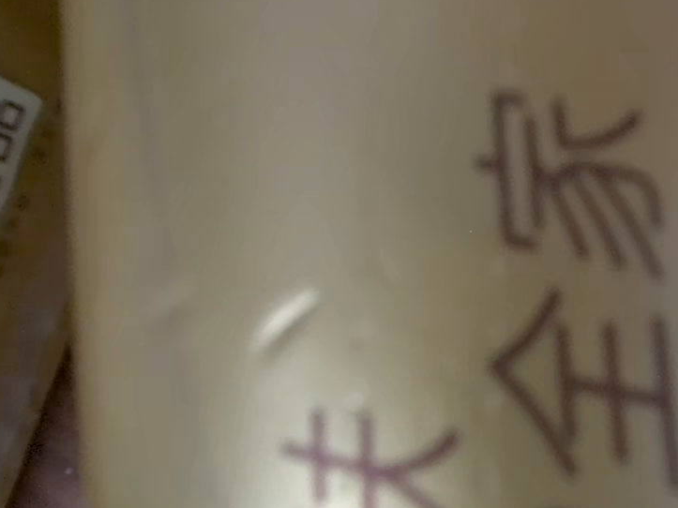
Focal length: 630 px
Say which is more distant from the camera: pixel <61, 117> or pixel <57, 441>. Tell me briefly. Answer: Looks like pixel <57, 441>.
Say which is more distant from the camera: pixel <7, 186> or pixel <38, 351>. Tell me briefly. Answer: Looks like pixel <38, 351>.
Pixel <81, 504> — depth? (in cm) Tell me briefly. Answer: Looks like 14.3 centimeters.
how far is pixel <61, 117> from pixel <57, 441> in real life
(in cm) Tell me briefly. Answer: roughly 6.7 centimeters
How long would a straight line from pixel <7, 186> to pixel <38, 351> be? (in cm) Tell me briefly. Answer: About 3.4 centimeters, straight-line.
